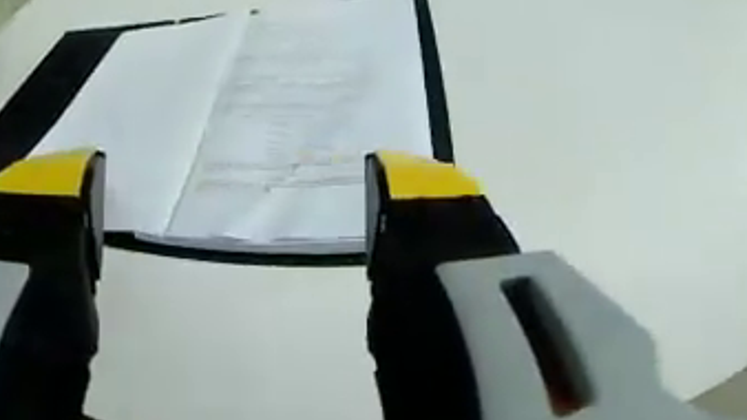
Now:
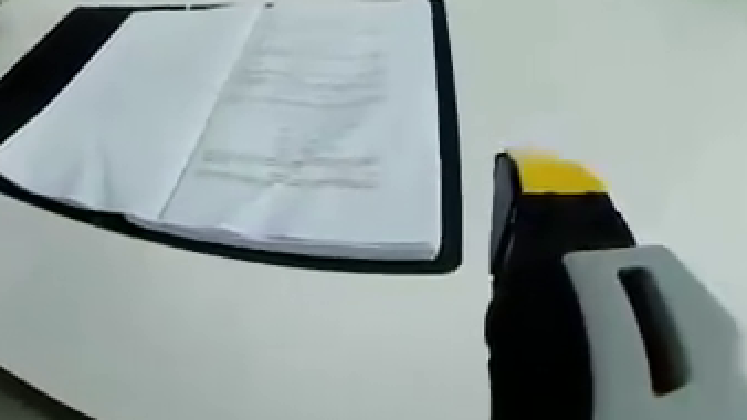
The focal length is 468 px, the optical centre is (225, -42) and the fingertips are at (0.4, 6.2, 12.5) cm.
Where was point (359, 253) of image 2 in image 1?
[360, 247]
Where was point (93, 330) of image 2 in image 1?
[114, 345]
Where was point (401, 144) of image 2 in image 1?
[393, 137]
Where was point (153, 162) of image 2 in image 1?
[156, 178]
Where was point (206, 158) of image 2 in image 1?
[206, 169]
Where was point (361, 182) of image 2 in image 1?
[357, 177]
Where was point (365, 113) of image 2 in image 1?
[357, 110]
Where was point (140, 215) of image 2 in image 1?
[147, 231]
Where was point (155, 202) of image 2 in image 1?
[161, 216]
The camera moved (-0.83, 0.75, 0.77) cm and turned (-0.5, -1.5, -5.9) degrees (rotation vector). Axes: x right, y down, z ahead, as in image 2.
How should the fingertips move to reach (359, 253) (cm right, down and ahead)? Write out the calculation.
Same point in image 1: (360, 247)
Lens distortion: too large to triangulate
Estimated depth ≈ 23.1 cm
Right of the camera ≈ 8.0 cm
Down from the camera ≈ 17.6 cm
Offset = (right, down, depth) - fingertips = (8.0, 17.6, 23.1) - (0.4, 6.2, 12.5) = (7.6, 11.4, 10.6) cm
Is that point where the fingertips would close? no
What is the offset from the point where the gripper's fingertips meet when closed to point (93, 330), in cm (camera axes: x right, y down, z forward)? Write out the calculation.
Same point in image 1: (114, 345)
Lens distortion: too large to triangulate
Estimated depth ≈ 21.2 cm
Right of the camera ≈ -8.1 cm
Down from the camera ≈ 22.9 cm
Offset = (right, down, depth) - fingertips = (-8.1, 22.9, 21.2) - (0.4, 6.2, 12.5) = (-8.5, 16.7, 8.7) cm
Is that point where the fingertips would close? no
